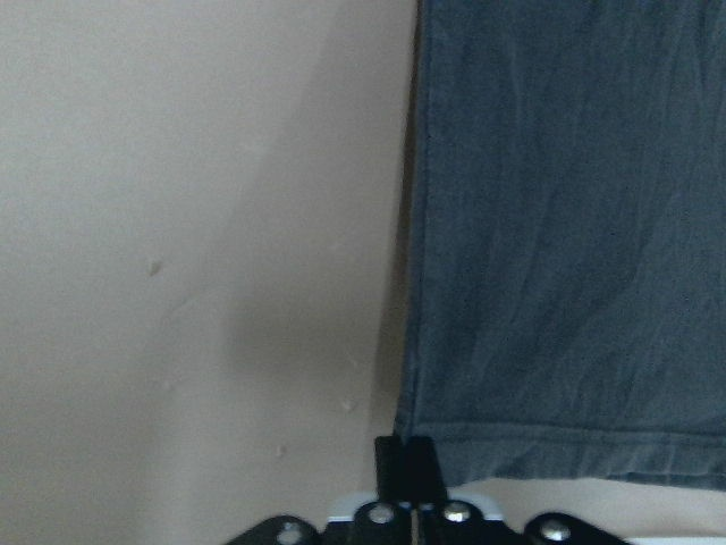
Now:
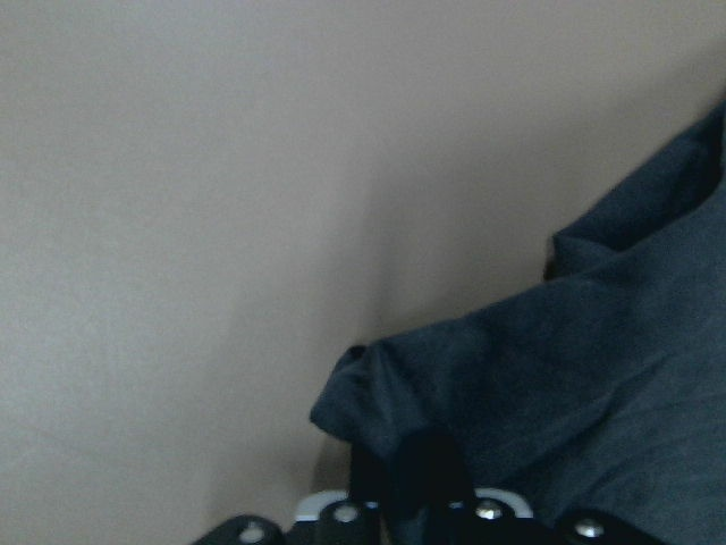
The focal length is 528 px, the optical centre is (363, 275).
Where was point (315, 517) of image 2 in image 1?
on the gripper
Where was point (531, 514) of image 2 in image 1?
on the gripper
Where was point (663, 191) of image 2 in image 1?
out of view
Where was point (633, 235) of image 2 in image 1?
out of view
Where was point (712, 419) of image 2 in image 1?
out of view
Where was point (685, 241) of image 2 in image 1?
out of view
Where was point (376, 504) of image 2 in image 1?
on the gripper
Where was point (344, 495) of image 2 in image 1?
on the gripper
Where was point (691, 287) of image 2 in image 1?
out of view
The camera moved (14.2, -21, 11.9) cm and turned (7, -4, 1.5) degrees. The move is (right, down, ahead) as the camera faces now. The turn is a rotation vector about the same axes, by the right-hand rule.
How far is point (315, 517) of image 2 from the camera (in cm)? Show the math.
In image 1: it moves with the camera, so can't triangulate
Depth by eye ≈ 11.2 cm
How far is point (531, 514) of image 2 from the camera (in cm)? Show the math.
In image 1: it moves with the camera, so can't triangulate
Depth by eye ≈ 11.2 cm
